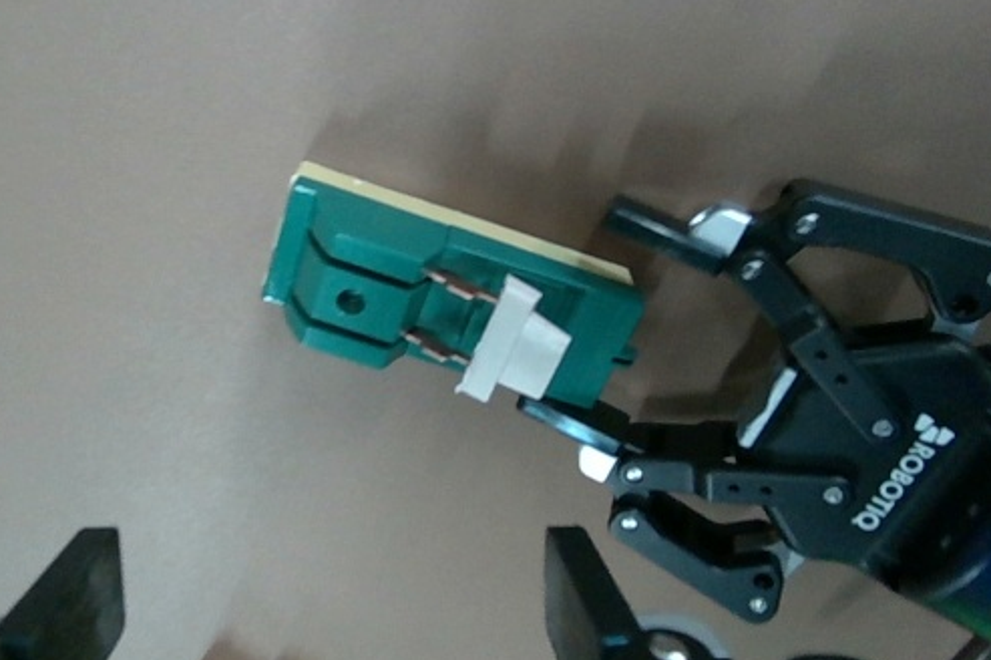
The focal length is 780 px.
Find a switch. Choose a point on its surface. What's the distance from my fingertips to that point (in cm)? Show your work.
Where the fingertips would meet: pixel (330, 556), depth ≈ 16.4 cm
Switch: pixel (427, 300), depth ≈ 24.5 cm
Ahead = object depth - fingertip depth = 24.5 - 16.4 = 8.1 cm
Right of the fingertips ≈ 2.5 cm
Down from the fingertips ≈ -5.1 cm
Straight-line distance = √(ahead² + right² + down²) = √(8.1² + 2.5² + (-5.1)²) = 9.9 cm
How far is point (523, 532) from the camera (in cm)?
31.4
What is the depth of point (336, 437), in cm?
30.3
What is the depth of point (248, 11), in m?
0.241
